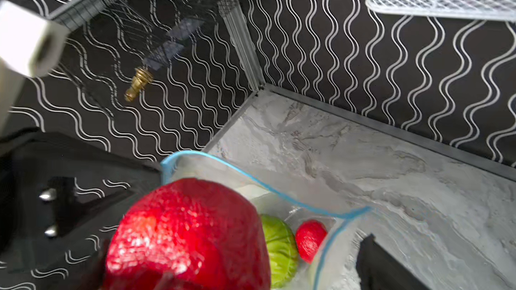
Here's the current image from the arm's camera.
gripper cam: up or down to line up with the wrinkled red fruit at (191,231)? up
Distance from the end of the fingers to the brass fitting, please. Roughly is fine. 33 centimetres
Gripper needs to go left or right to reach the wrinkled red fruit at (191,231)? left
